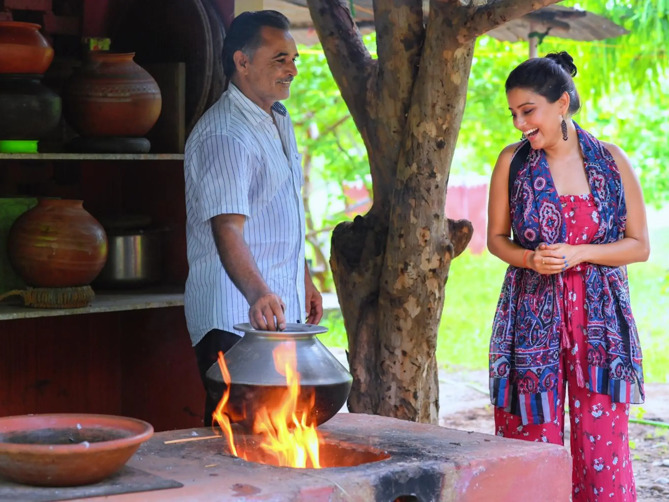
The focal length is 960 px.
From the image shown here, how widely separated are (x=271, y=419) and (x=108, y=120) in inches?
64.1

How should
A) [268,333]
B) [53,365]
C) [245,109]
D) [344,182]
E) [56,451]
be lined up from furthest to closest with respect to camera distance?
[344,182]
[53,365]
[245,109]
[268,333]
[56,451]

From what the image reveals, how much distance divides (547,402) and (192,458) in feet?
4.47

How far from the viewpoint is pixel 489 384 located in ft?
11.0

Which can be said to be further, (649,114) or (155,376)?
(649,114)

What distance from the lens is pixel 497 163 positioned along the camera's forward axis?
3.46m

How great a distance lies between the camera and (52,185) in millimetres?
4101

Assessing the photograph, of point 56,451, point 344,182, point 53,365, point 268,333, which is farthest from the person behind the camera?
point 344,182

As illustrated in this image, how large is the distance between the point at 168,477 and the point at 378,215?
178cm

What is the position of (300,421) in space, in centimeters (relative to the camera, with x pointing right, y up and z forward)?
(-9, -45, 252)

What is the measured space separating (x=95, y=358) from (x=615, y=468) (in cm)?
225

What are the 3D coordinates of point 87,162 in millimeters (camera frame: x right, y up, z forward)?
(-1061, 380, 4144)

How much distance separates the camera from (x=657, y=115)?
1335cm

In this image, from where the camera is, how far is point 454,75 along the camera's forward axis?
352 cm

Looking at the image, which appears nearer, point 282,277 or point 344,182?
point 282,277

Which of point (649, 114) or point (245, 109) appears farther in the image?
point (649, 114)

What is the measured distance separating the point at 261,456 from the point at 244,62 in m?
1.29

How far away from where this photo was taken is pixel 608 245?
3.28 m

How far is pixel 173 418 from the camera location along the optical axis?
4203mm

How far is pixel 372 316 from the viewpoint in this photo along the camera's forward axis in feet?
12.4

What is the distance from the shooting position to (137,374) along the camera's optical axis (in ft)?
14.1

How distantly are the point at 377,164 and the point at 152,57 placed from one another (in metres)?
1.07

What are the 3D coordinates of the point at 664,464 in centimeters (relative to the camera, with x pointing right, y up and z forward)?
(188, -122, 549)
